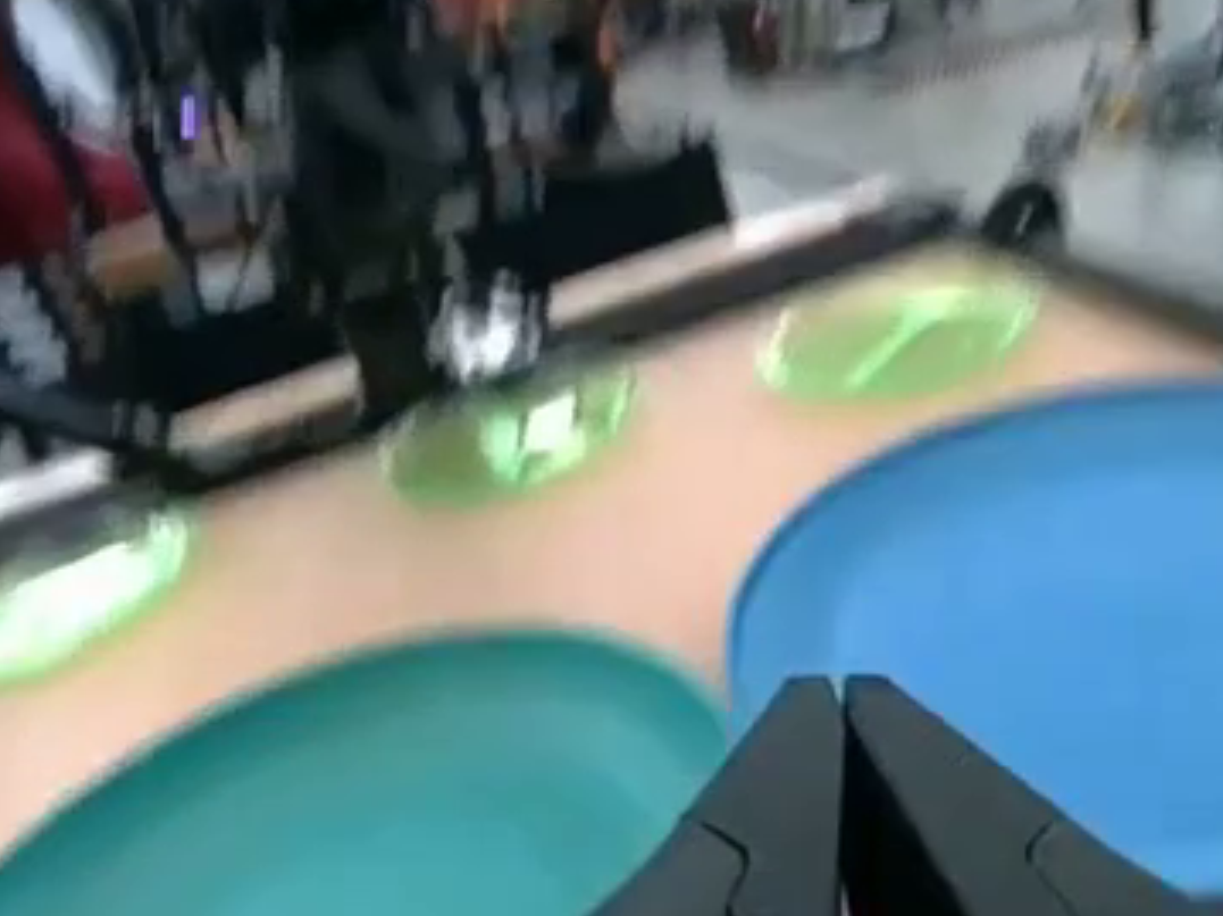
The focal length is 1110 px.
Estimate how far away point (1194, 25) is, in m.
4.16
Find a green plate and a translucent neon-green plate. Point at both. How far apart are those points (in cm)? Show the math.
Green plate: at (420, 801), depth ~ 36.5 cm
Translucent neon-green plate: at (488, 447), depth ~ 60.2 cm
Offset across the image ~ 14.4 cm
Depth offset = 60.2 - 36.5 = 23.7 cm
Straight-line distance = sqrt(offset across the image**2 + depth offset**2) = sqrt(14.4**2 + 23.7**2) = 27.7 cm
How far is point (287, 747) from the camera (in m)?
0.39
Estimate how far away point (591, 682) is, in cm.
36.8
